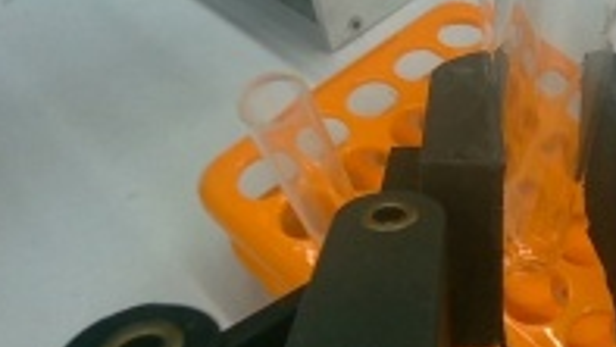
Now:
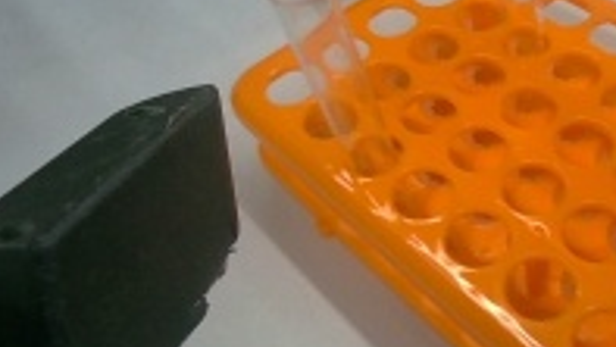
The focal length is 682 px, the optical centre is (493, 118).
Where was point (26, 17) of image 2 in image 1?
out of view
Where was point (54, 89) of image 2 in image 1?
[4, 167]
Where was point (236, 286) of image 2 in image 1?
out of view
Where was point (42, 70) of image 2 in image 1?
out of view
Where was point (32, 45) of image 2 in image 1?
out of view
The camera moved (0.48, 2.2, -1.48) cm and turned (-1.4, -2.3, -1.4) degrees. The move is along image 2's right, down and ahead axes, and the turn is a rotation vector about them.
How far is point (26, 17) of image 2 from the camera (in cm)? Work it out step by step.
Same point in image 1: out of view, so can't triangulate
Depth by eye ≈ 34.3 cm
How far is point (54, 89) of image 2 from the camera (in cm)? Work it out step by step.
Same point in image 1: (4, 167)
Lens distortion: small
Without the rotation = (4, 167) rotated by (1.4, 2.3, 1.4) degrees = (44, 138)
Shift in y = 138 - 89 = 49 px
Pixels from centre = 138 - 118 = 20 px
Depth = (focal length · move down - pixels from centre · move ahead) / shift = (682 · 2.2 - 20 · (-1.48)) / 49 = (1500.4 - (-29.6)) / 49 = 1530 / 49 = 31.2 cm
